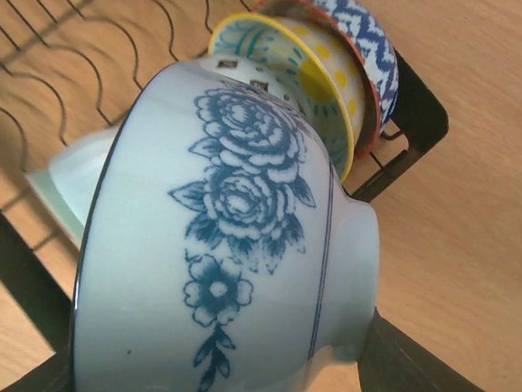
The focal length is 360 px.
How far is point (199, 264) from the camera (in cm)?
6.2
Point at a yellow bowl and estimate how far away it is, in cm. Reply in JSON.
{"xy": [253, 36], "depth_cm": 20.3}
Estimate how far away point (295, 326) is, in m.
0.070
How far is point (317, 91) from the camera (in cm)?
19.9
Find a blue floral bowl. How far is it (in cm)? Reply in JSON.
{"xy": [227, 281], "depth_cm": 6.3}
